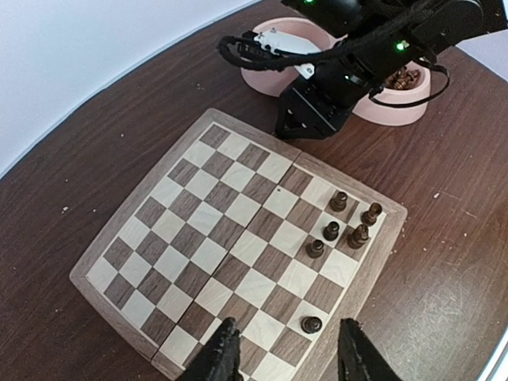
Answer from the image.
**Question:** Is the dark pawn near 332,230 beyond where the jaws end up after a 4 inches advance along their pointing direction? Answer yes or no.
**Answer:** Yes.

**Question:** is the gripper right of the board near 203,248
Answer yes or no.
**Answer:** Yes.

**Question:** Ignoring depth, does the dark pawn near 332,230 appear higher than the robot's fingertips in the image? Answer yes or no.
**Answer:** Yes.

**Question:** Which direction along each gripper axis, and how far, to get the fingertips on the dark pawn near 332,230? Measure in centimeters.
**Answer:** Right 4.2 centimeters; down 7.6 centimeters; forward 17.3 centimeters.

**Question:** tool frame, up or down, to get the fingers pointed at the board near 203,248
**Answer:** Down.

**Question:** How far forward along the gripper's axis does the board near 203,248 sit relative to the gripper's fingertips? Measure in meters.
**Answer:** 0.174 meters.

